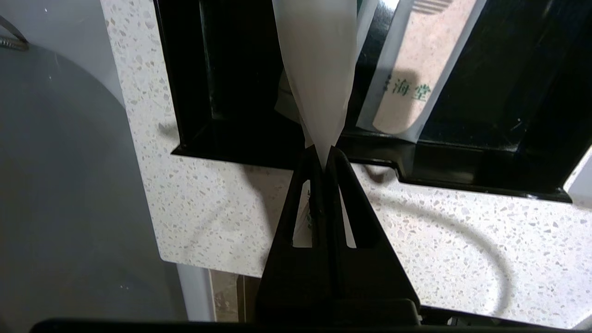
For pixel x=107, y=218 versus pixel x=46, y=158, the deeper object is pixel x=107, y=218.
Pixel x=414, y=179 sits 15.6cm from the camera.
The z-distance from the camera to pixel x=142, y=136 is 23.3cm.
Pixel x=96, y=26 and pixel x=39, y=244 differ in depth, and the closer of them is pixel x=96, y=26.
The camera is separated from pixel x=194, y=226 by 27.4cm.
